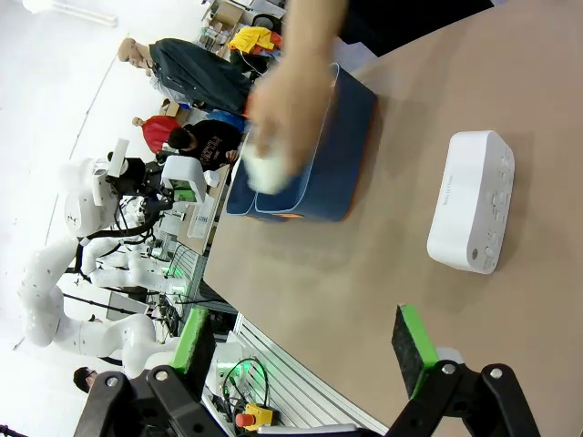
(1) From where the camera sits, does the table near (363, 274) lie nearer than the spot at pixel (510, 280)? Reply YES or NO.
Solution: NO
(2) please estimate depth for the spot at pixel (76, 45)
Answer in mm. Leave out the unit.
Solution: 3550
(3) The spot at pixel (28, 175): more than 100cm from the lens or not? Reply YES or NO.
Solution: YES
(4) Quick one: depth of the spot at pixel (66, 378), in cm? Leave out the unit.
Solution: 298.0
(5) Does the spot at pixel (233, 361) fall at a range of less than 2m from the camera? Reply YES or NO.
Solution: YES
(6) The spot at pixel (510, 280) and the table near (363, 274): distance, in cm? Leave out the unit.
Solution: 22.5
